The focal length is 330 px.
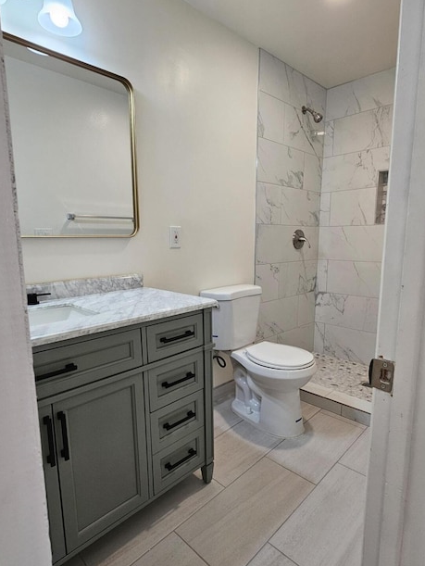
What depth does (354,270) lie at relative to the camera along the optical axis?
2786 mm

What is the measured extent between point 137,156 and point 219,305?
3.08ft

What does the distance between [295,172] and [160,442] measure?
2.19 metres

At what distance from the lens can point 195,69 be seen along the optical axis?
191cm

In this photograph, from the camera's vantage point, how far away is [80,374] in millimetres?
1076

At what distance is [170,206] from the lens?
73.9 inches

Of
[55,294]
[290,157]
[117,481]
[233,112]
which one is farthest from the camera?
[290,157]

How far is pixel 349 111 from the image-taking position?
8.86ft

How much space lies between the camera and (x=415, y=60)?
1.73ft

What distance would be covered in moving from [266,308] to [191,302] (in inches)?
47.4

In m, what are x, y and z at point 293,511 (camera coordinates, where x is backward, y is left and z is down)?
(-1.40, -0.35, 0.99)

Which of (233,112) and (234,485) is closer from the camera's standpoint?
(234,485)

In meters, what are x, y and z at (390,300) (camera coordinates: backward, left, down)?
(-0.59, -0.33, 0.03)

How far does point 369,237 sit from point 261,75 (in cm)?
147

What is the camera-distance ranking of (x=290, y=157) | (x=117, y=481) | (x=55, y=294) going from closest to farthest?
(x=117, y=481)
(x=55, y=294)
(x=290, y=157)

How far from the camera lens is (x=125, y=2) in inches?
63.0

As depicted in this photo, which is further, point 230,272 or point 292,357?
point 230,272

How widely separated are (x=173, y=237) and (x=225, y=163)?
63 cm

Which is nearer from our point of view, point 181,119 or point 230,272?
point 181,119

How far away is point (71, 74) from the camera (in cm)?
148

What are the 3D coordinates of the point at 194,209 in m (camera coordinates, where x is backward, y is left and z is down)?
(-1.99, 0.10, -0.44)

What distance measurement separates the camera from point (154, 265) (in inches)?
72.2

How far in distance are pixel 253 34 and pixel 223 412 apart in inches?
95.6
